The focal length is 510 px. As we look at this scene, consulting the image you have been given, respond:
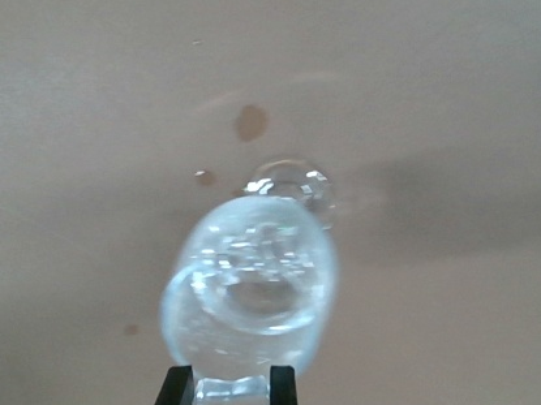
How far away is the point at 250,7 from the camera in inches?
14.05

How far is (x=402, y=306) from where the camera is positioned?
39.6 cm

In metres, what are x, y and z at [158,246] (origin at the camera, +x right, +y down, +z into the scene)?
(-0.092, 0.036, 0.412)

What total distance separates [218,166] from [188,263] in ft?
0.51

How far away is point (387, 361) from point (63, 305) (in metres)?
0.28

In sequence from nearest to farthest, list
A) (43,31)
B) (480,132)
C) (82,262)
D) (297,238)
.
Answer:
(297,238) < (480,132) < (43,31) < (82,262)

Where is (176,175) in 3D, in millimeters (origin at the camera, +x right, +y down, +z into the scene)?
(-74, -21, 395)

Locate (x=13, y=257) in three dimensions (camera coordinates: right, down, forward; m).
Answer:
(-0.225, 0.048, 0.435)

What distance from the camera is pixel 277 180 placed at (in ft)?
1.26

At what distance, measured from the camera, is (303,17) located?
1.160 feet

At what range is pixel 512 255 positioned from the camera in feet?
1.23

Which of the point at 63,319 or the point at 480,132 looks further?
the point at 63,319

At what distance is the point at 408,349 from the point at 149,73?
0.30 metres

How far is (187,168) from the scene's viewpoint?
393 millimetres

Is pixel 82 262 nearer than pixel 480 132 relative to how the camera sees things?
No

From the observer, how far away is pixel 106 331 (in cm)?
44.0

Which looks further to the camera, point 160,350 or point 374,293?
point 160,350

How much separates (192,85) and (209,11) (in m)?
0.05

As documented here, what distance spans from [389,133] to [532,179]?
0.11 meters

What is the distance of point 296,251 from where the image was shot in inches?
9.64

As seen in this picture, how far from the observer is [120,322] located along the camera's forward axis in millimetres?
436

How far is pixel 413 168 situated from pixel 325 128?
7.1 centimetres

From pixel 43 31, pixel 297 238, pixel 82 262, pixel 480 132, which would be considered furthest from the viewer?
pixel 82 262
